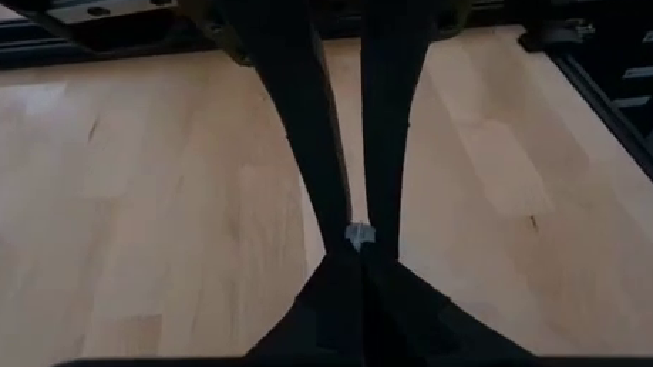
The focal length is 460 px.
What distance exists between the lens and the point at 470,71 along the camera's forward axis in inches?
16.86

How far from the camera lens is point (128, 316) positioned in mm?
266

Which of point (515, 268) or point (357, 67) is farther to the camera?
point (357, 67)

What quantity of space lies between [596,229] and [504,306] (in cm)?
9.1

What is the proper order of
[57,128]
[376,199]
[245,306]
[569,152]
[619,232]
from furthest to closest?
[57,128], [569,152], [619,232], [245,306], [376,199]

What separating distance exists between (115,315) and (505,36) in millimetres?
432

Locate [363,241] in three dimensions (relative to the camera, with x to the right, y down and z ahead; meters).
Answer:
(0.008, 0.013, 0.106)

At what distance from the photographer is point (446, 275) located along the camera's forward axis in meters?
0.279

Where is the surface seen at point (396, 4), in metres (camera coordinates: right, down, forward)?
(0.016, -0.041, 0.105)

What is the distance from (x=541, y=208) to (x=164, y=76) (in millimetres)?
350

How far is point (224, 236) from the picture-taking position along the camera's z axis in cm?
30.5

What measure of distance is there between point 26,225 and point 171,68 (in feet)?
0.669

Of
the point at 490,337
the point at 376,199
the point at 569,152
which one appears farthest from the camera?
the point at 569,152

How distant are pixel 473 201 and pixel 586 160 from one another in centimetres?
9.9

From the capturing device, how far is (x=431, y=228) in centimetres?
30.4

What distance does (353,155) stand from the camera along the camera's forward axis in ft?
1.160

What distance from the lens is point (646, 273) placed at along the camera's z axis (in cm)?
27.4

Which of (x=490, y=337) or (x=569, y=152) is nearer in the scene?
(x=490, y=337)

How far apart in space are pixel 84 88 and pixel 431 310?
0.452 m

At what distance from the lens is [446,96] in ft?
1.324

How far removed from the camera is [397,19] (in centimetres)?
10.6

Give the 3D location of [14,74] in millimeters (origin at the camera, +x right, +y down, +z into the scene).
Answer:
(-315, -110, 456)

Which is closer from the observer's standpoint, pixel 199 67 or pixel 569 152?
pixel 569 152
